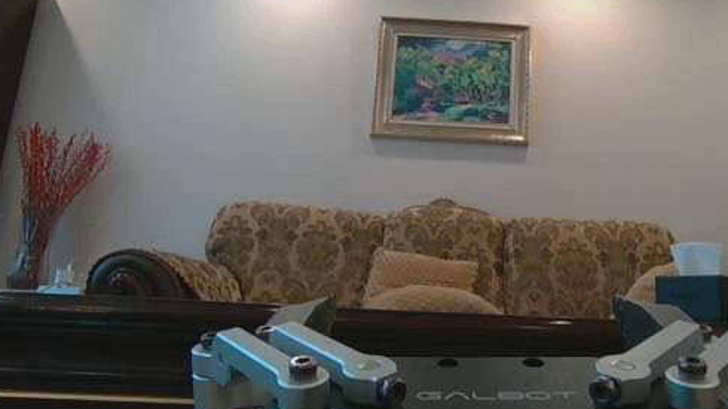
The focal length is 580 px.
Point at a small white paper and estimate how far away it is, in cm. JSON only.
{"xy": [697, 258], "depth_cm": 105.8}
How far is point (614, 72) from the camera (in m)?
3.004
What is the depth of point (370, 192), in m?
2.800
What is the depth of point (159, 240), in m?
2.691
